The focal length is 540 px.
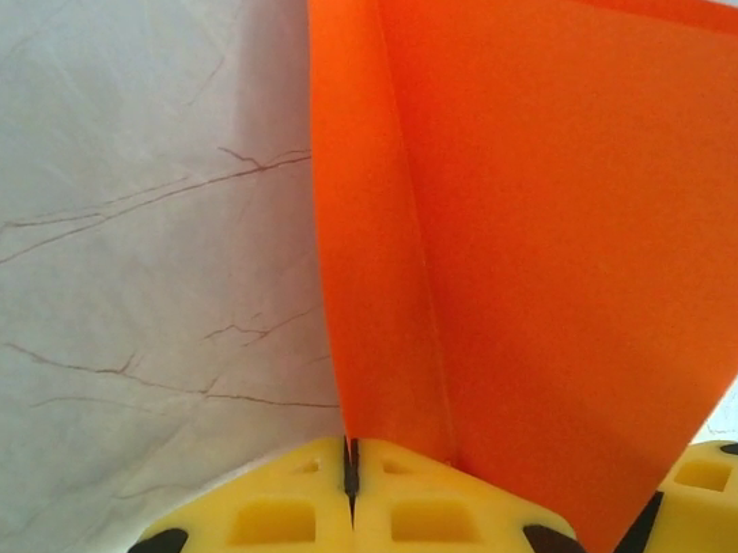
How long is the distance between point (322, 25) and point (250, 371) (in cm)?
6.1

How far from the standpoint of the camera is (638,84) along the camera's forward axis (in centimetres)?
7.0

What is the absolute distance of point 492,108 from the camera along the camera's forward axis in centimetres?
8.3

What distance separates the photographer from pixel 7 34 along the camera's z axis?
6.6 centimetres

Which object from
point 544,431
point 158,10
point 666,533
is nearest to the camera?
point 158,10

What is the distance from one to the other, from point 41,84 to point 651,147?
0.270 ft

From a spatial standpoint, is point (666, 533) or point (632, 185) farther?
point (666, 533)

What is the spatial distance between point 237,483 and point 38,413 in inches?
1.27

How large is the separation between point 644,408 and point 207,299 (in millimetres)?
73

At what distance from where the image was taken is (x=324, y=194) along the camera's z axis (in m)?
0.09

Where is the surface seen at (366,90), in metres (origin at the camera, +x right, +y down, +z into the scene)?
(-0.001, -0.032, 0.092)

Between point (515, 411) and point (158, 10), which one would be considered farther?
point (515, 411)

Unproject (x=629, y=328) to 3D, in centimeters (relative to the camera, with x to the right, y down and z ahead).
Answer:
(3.9, 0.8, 8.2)

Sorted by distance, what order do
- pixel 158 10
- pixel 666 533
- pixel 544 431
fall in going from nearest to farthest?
pixel 158 10 → pixel 544 431 → pixel 666 533

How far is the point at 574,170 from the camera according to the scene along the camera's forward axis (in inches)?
3.10

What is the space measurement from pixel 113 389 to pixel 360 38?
2.79 inches

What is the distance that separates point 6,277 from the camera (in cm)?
7.1

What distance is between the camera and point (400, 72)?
9.2 cm

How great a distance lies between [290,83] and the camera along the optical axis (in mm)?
88

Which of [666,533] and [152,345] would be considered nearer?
[152,345]

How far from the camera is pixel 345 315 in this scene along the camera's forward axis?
9.7 cm

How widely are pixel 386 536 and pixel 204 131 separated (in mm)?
63

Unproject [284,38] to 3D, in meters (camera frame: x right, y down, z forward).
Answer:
(-0.014, -0.039, 0.086)
